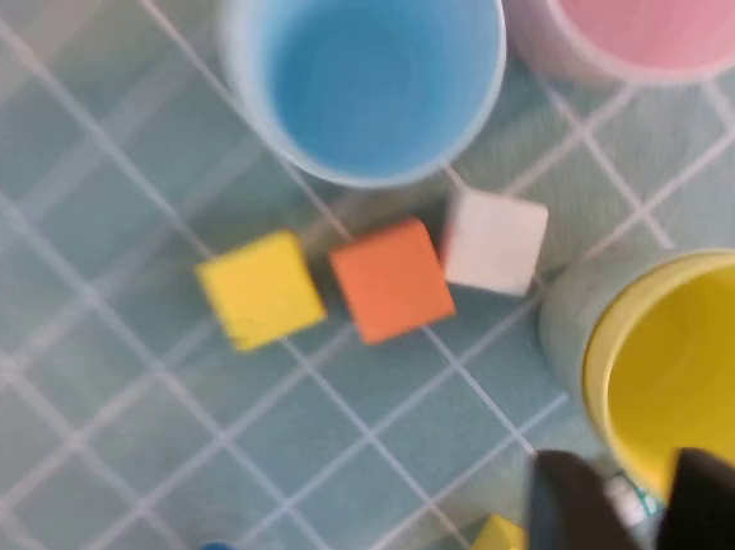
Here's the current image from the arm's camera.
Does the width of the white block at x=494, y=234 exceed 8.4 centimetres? No.
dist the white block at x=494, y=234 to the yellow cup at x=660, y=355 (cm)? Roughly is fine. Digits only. 8
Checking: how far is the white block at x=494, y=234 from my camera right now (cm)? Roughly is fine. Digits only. 29
